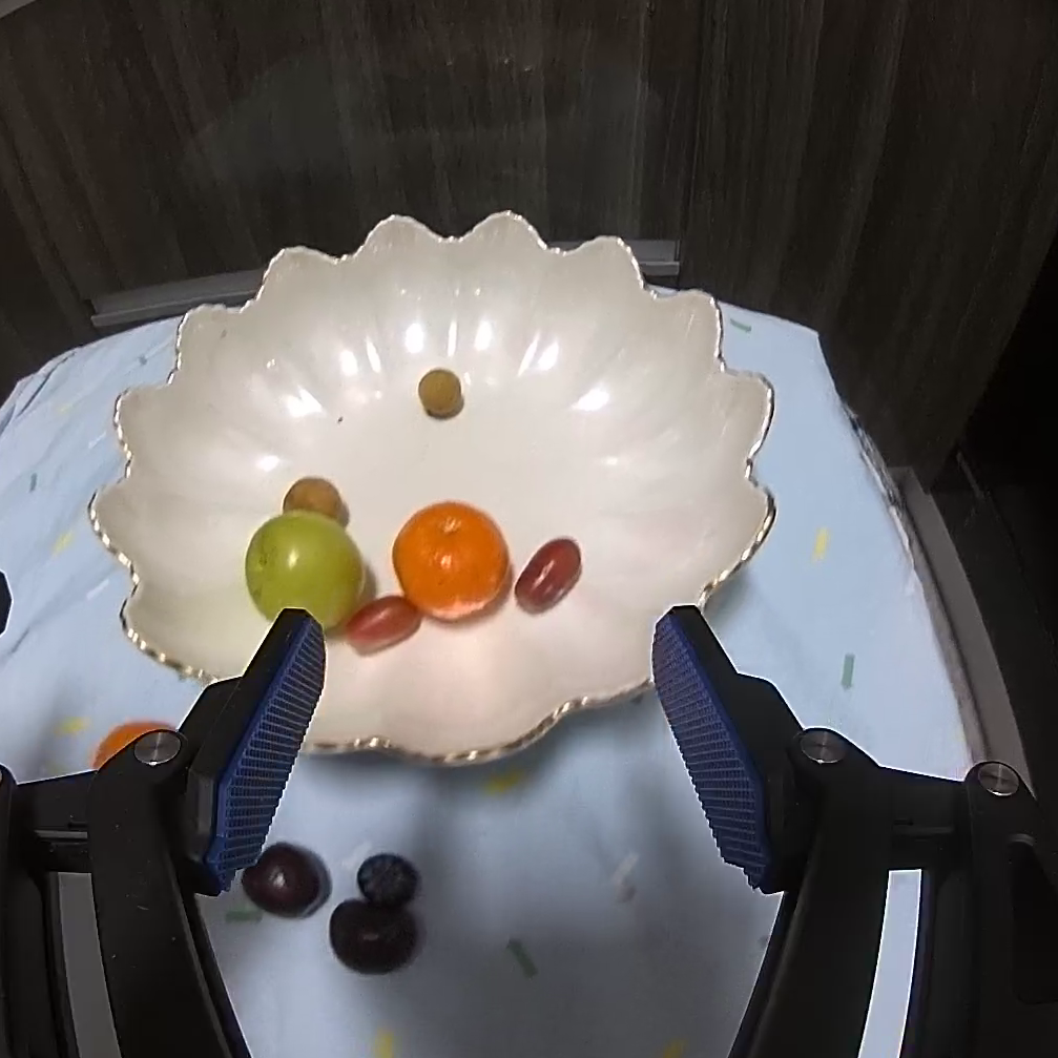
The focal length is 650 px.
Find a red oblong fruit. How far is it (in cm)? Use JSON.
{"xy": [551, 576], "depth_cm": 25.2}
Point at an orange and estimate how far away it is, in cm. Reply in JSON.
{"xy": [452, 566], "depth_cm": 23.8}
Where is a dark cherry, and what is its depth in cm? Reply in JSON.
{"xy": [375, 940], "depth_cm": 16.1}
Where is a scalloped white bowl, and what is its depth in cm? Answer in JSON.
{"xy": [603, 423], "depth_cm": 31.7}
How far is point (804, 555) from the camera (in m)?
0.261
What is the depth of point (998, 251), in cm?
49.3
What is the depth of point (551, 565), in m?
0.253
